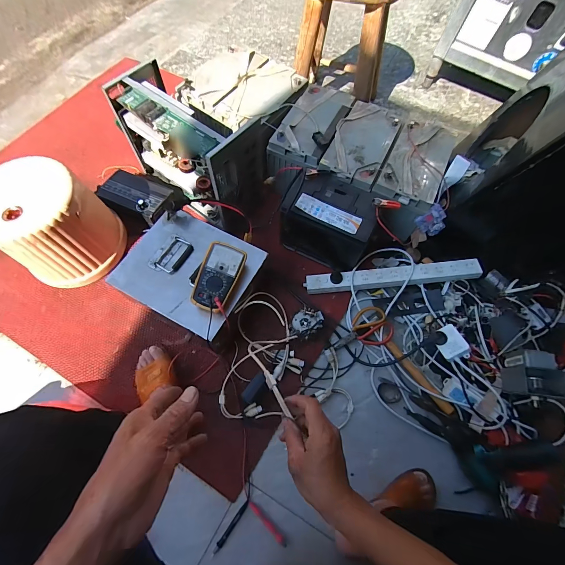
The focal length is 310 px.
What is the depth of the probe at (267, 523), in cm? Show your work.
Edge pixels: (250, 500), (286, 545)
True span ≈ 13.4 cm
Apparent span = sqrt((286 - 250)^2 + (545 - 500)^2) = 58 px
Distance from the camera = focal length * true span / apparent span = 310 * 13.4 / 58 = 71.6 cm
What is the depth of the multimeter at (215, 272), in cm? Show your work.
Edge pixels: (232, 246), (202, 309)
True span ≈ 16.7 cm
Apparent span = sqrt((232 - 202)^2 + (309 - 246)^2) = 70 px
Distance from the camera = focal length * true span / apparent span = 310 * 16.7 / 70 = 74.0 cm
